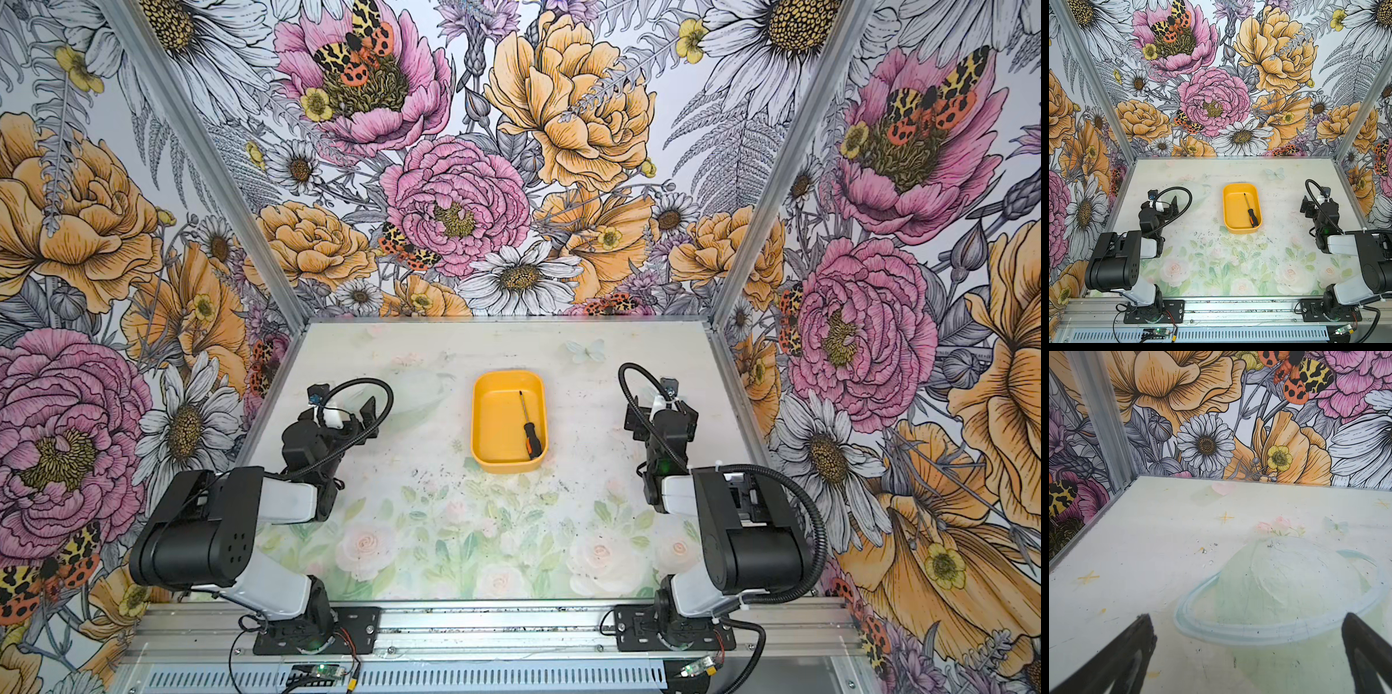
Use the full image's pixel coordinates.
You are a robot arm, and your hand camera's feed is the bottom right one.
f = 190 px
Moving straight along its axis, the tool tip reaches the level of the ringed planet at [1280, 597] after 105 millimetres.
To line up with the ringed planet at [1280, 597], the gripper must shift right.
